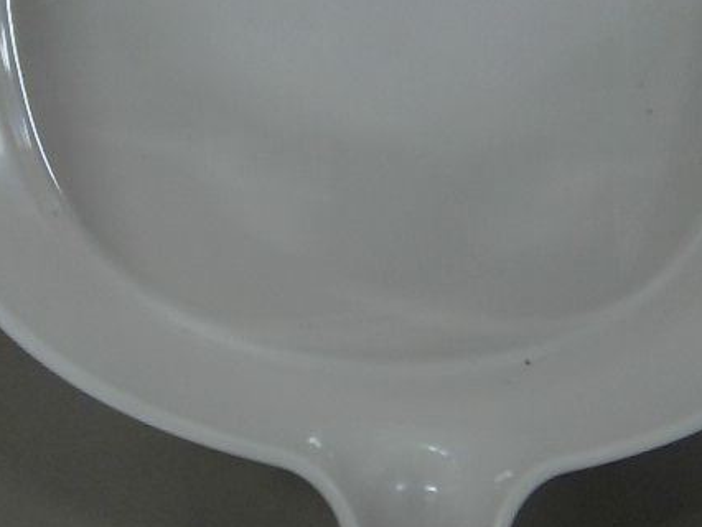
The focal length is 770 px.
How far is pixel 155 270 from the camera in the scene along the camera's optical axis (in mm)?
200

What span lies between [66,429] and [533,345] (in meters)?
0.127

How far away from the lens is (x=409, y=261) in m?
0.205

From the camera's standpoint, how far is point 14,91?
19.9cm

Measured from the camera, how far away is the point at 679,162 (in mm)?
213

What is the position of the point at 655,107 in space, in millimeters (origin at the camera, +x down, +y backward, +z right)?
(-42, -211, 83)

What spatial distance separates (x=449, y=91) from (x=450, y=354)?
0.070m

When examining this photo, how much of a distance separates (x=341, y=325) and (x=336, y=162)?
43 mm

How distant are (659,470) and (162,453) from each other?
0.136 metres

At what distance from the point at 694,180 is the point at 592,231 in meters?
0.033

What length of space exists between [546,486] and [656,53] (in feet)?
0.399

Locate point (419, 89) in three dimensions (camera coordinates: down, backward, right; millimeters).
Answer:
(-46, -205, 18)

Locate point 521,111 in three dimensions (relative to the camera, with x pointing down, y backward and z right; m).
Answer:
(-0.041, -0.207, 0.046)

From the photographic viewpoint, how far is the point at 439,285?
20.5 centimetres

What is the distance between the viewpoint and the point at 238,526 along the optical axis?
20.3cm

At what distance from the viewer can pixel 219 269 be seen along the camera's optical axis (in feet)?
0.659

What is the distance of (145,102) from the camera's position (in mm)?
200

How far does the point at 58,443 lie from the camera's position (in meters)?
0.200
